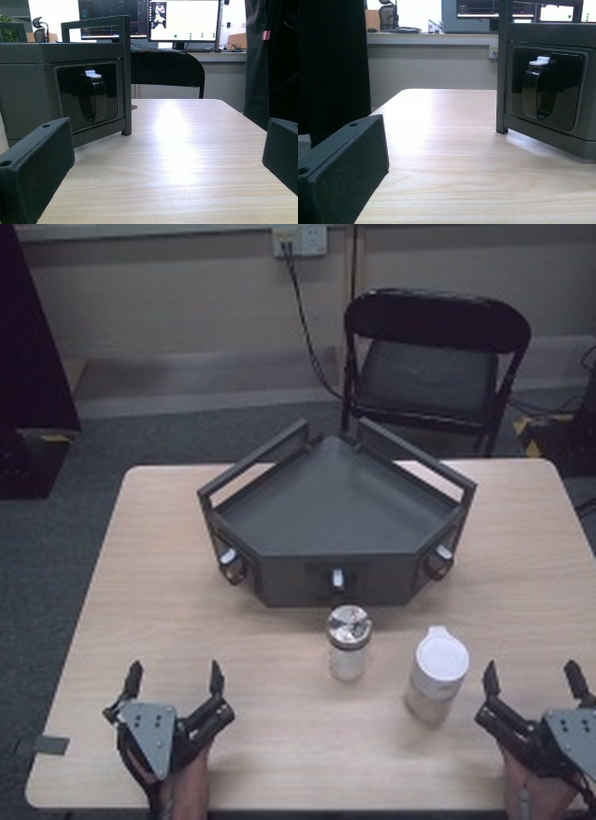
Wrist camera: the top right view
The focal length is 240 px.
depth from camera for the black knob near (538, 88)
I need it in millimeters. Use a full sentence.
The estimated depth of the black knob near (538, 88) from the camera is 206 mm.
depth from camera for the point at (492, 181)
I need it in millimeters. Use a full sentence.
The estimated depth of the point at (492, 181) from the camera is 202 mm.
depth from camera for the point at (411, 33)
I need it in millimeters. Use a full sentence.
The estimated depth of the point at (411, 33) from the camera is 1622 mm.
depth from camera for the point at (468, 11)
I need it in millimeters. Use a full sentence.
The estimated depth of the point at (468, 11) from the camera is 1837 mm.
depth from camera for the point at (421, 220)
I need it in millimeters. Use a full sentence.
The estimated depth of the point at (421, 220) from the camera is 165 mm.
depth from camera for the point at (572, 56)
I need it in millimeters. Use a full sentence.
The estimated depth of the point at (572, 56) from the camera is 197 mm.
